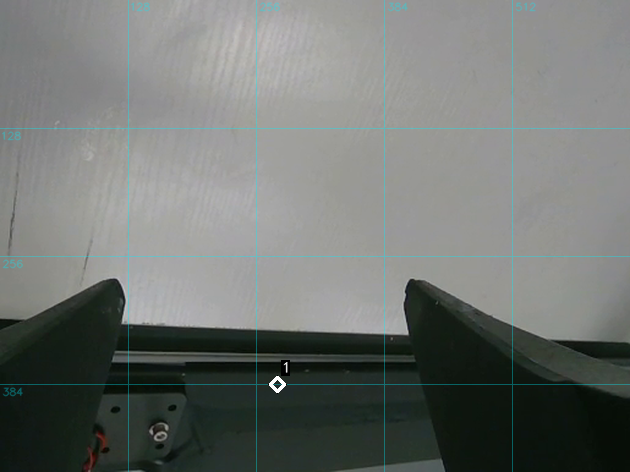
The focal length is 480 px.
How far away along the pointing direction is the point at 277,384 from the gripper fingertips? 7 cm
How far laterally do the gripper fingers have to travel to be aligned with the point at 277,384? 1 cm right
